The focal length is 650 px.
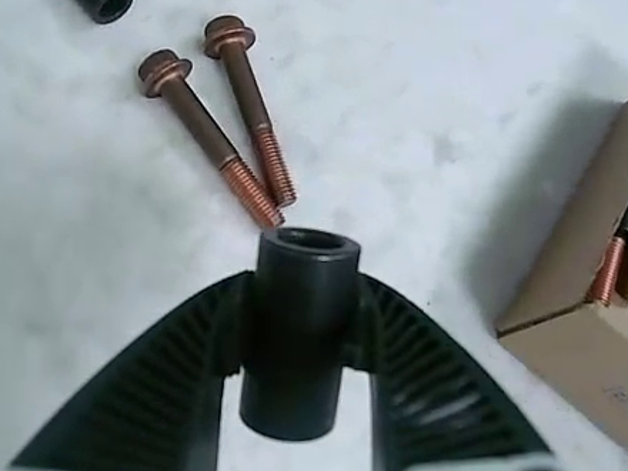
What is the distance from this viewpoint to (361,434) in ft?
0.64

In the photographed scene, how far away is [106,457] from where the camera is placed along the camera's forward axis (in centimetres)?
8.3

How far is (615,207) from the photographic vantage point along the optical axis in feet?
0.66

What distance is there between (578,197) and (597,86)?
66 millimetres

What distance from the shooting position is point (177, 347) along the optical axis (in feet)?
0.35

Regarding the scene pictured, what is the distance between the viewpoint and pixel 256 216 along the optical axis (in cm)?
20.3

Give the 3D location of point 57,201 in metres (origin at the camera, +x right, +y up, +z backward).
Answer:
(-0.077, 0.010, -0.195)

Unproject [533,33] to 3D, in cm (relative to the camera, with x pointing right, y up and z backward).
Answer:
(9.4, 8.7, -27.4)

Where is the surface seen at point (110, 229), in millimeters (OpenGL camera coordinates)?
(-61, 2, -196)

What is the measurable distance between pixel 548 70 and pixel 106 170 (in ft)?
0.60

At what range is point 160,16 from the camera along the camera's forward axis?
0.23 meters

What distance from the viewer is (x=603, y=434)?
8.25 inches

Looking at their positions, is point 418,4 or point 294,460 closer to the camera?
point 294,460

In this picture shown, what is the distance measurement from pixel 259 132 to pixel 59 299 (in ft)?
0.26

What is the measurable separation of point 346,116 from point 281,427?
13.5cm

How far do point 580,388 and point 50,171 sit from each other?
0.17m

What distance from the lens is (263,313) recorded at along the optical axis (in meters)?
0.12

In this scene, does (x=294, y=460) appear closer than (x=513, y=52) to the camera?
Yes

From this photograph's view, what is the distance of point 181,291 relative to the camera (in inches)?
7.66

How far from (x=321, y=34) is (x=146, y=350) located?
0.17m
